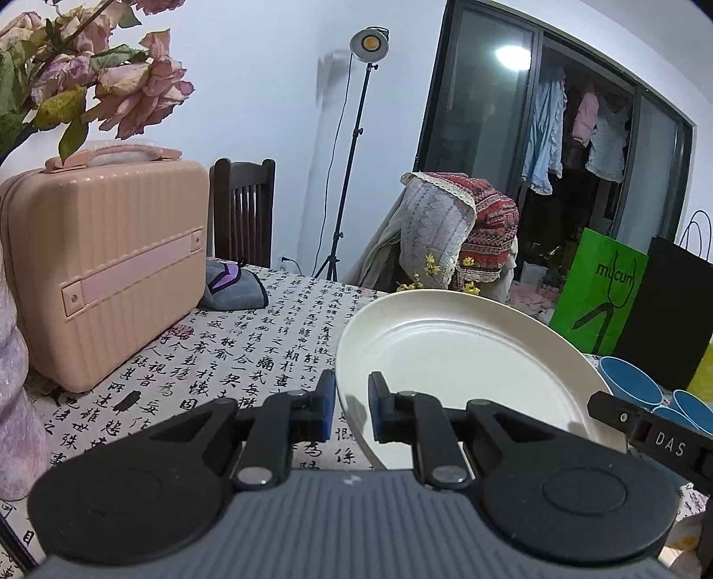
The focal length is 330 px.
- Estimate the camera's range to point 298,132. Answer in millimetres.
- 1507 mm
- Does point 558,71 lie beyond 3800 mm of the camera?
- no
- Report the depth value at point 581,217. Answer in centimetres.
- 340.0 cm
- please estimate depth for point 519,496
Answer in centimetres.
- 4.9 cm
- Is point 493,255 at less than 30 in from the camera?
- no
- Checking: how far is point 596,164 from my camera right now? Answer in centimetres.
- 240.9 cm
